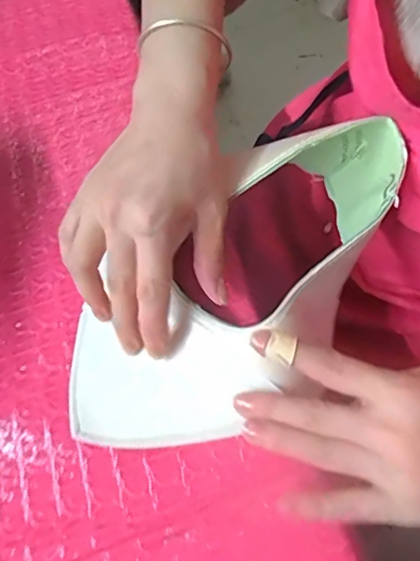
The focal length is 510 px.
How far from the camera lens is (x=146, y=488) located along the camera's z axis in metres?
0.279

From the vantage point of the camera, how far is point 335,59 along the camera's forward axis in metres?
1.346

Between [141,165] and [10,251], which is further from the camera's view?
[10,251]

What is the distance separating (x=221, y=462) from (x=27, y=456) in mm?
105

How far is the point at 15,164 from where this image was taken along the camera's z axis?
36.7cm

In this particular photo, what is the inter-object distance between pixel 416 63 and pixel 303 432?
0.626 feet

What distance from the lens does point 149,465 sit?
0.925 feet

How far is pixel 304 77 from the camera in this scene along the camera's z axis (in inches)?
53.93

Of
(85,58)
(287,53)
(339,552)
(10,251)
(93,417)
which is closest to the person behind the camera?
(339,552)

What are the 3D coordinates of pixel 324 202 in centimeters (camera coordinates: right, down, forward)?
(10.0, -6.8, 43.1)

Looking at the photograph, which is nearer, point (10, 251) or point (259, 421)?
point (259, 421)

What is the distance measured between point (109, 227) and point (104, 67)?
0.617 ft

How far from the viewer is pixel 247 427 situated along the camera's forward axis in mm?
264

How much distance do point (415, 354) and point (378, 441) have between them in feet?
0.624

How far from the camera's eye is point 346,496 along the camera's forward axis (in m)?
0.241

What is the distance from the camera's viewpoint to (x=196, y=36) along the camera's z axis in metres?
0.288

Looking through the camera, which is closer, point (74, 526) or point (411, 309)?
point (74, 526)

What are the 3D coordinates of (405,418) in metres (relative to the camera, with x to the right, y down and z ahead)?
(0.090, 0.063, 0.233)

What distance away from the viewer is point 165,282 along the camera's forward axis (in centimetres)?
26.7

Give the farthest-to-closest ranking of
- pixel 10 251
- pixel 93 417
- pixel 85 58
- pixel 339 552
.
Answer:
pixel 85 58 → pixel 10 251 → pixel 93 417 → pixel 339 552

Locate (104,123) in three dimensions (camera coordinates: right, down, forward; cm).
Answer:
(-7.7, -11.6, 37.3)

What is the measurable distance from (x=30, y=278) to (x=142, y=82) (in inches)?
5.60

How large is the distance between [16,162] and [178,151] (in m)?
0.158
